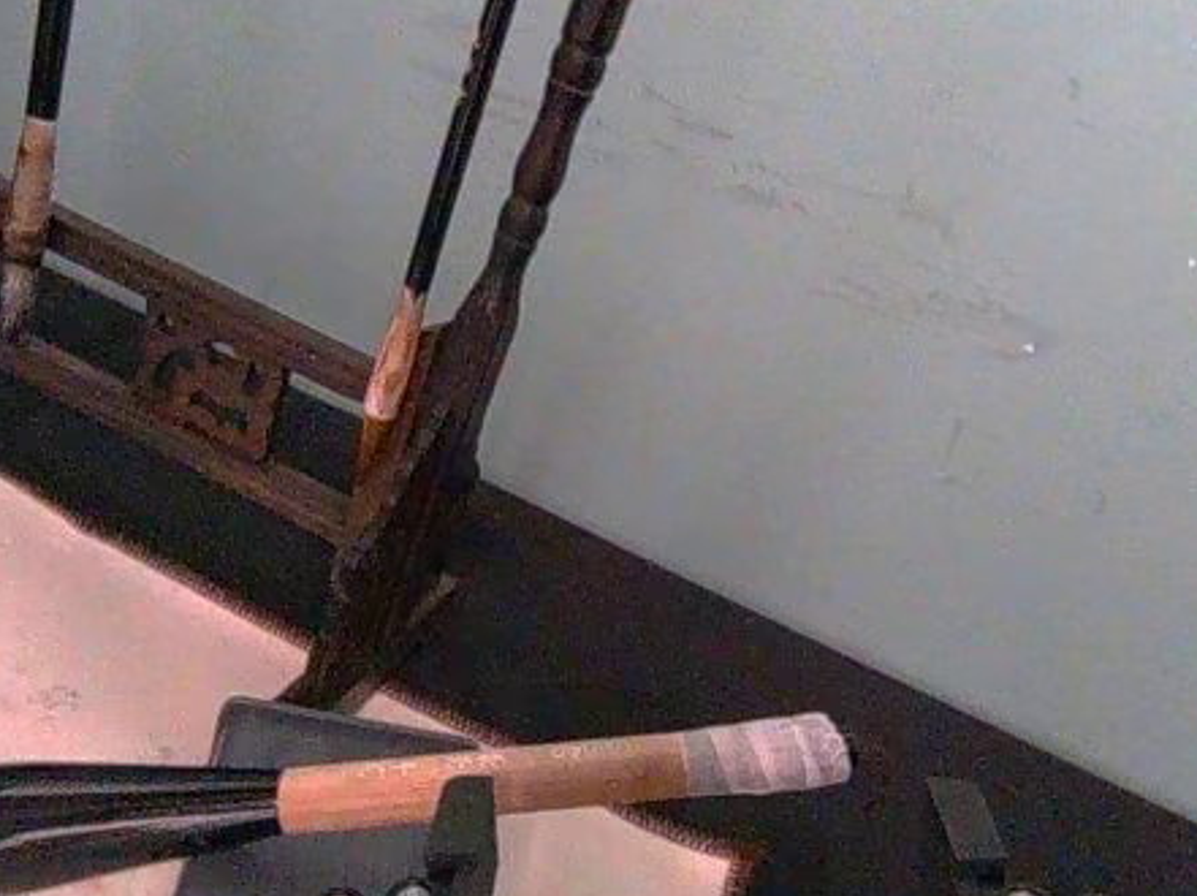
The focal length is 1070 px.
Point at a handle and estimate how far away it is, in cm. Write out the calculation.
Location: (772, 756)
Opposite edges: (276, 806), (849, 747)
Size in pixels = √((849 − 276)² + (806 − 747)²) = 576 px
Real size ≈ 11.4 cm
Distance = focal length × real size / size in pixels = 1070 × 11.4 / 576 = 21.2 cm
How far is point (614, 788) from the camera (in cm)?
21.5
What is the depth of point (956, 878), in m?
0.145
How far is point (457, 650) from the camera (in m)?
0.381
